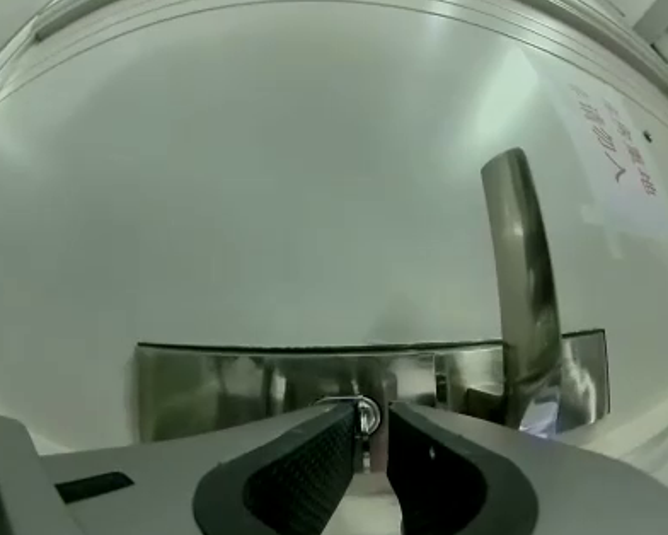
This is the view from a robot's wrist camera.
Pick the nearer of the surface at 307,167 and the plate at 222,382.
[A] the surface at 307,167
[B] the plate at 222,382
B
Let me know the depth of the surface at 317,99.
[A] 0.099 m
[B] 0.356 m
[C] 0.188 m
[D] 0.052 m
C
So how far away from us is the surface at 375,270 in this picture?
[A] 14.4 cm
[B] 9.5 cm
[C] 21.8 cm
A
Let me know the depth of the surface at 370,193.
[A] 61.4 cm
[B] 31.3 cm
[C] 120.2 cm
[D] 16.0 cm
D
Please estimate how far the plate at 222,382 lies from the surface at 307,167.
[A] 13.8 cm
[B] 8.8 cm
A
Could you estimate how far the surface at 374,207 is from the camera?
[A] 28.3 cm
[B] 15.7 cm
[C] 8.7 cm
B
